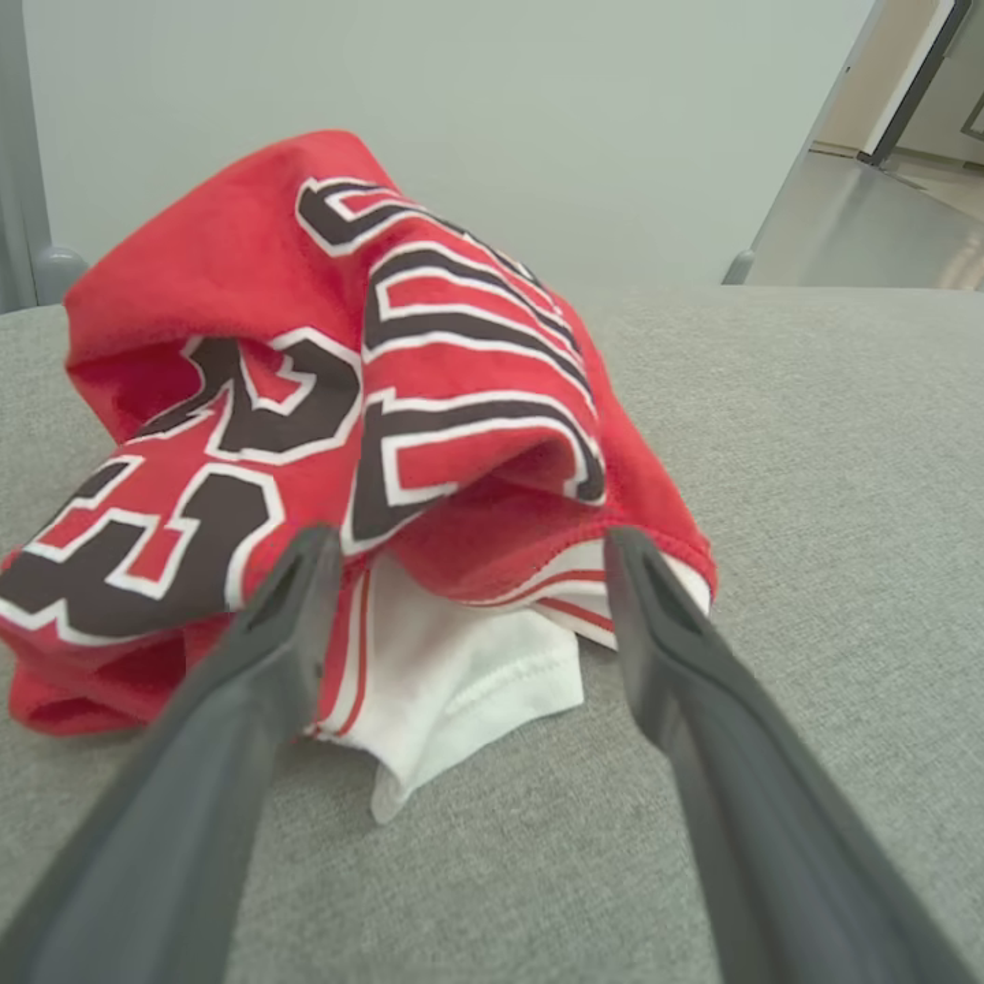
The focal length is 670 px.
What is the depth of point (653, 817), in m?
0.172
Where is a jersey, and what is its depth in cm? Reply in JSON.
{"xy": [339, 412], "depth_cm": 14.0}
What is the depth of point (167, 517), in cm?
13.0
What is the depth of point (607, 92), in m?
0.718
